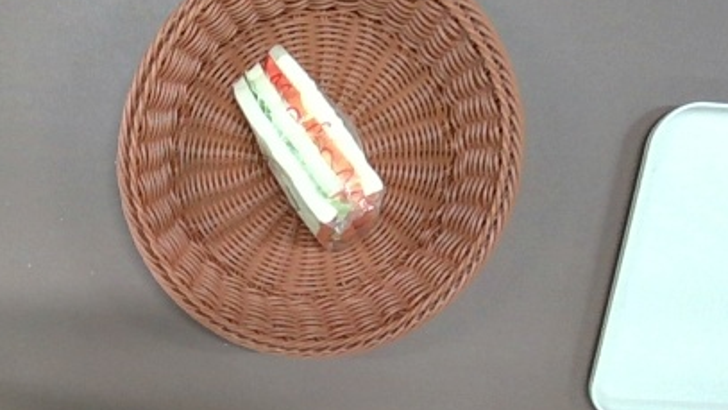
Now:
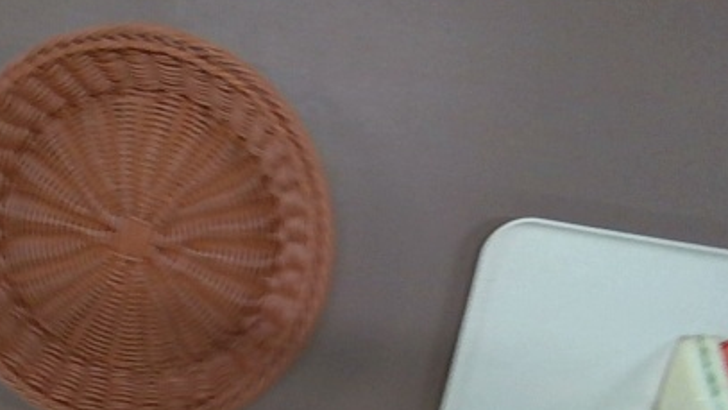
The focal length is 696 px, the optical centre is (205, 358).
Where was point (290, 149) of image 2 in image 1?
[481, 51]
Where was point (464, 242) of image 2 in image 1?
[629, 132]
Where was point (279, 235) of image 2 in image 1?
[456, 144]
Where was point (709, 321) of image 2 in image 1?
out of view
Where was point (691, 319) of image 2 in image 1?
out of view
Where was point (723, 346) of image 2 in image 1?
out of view
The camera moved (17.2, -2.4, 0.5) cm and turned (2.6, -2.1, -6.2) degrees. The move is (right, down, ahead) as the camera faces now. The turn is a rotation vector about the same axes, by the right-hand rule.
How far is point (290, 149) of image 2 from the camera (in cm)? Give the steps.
Same point in image 1: (481, 51)
Lens distortion: small
With the camera's turn undone = (481, 51) rotated by (-2.6, 2.1, 6.2) degrees = (536, 116)
Parallax in x = 536 - 290 = 246 px
Pixels from centre = 536 - 205 = 331 px
Depth = (focal length * move right - pixels from centre * move ahead) / parallax = (696 * 17.2 - 331 * 0.5) / 246 = (11971.2 - 165.5) / 246 = 11805.7 / 246 = 48.0 cm
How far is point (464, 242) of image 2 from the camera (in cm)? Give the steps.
Same point in image 1: (629, 132)
Lens distortion: small
With the camera's turn undone = (629, 132) rotated by (-2.6, 2.1, 6.2) degrees = (680, 210)
Parallax in x = 680 - 464 = 216 px
Pixels from centre = 680 - 205 = 475 px
Depth = (focal length * move right - pixels from centre * move ahead) / parallax = (696 * 17.2 - 475 * 0.5) / 216 = (11971.2 - 237.5) / 216 = 11733.7 / 216 = 54.3 cm
